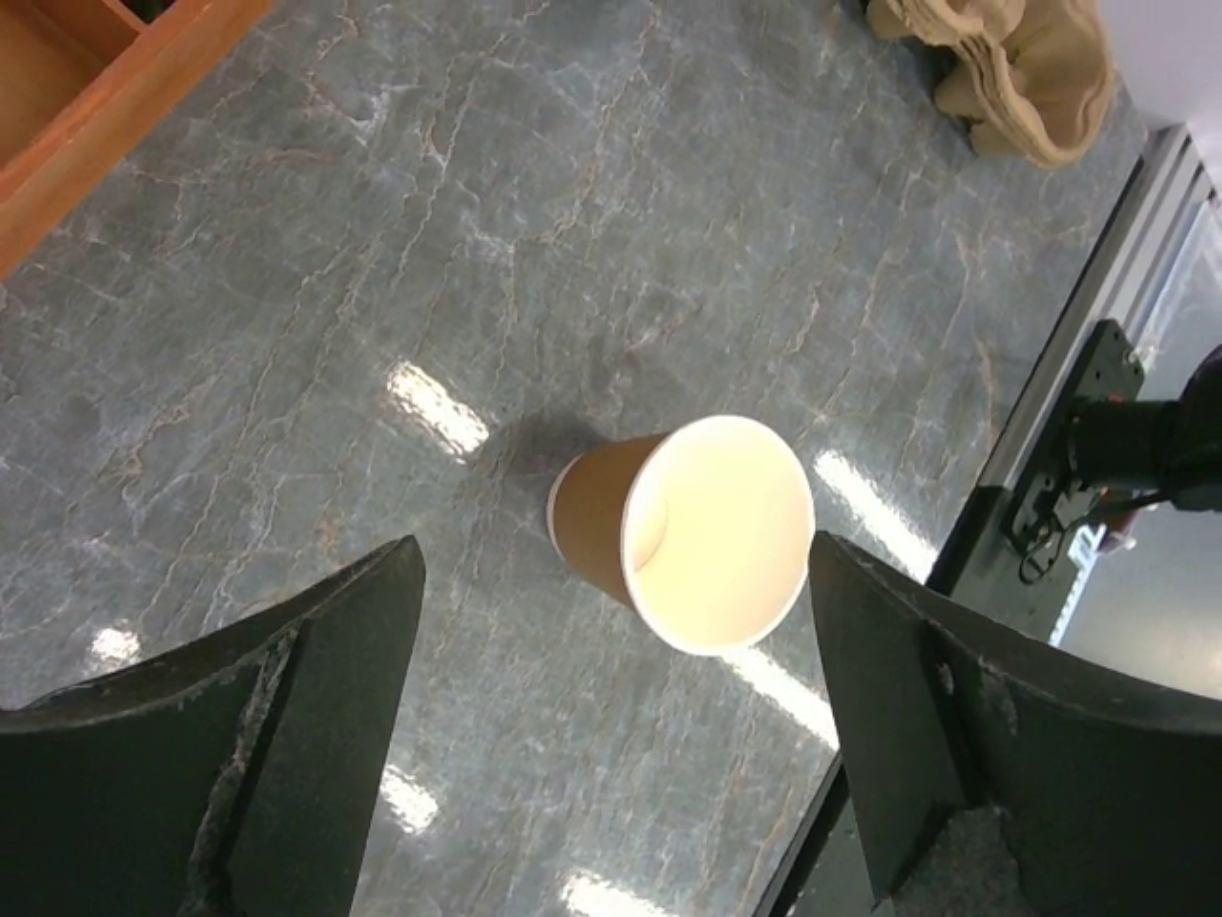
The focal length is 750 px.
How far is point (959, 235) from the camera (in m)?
0.482
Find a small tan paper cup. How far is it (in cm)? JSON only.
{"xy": [690, 524], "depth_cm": 35.1}
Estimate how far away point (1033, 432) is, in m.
0.528
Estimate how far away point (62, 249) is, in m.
0.247
